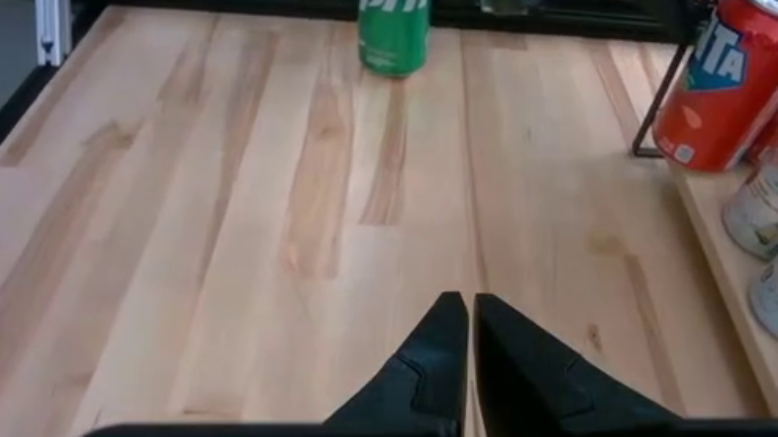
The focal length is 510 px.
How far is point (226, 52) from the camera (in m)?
0.498
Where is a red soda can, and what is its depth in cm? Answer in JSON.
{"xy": [759, 41], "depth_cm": 29.4}
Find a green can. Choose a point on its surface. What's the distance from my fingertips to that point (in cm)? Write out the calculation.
Where the fingertips would meet: at (480, 320), depth ~ 10.9 cm
Green can: at (405, 54), depth ~ 47.0 cm
Ahead = object depth - fingertip depth = 47.0 - 10.9 = 36.1 cm
Right of the fingertips ~ -3.4 cm
Down from the fingertips ~ -18.4 cm
Distance = sqrt(ahead**2 + right**2 + down**2) = sqrt(36.1**2 + (-3.4)**2 + (-18.4)**2) = 40.7 cm
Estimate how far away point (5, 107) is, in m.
0.423
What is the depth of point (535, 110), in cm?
47.8
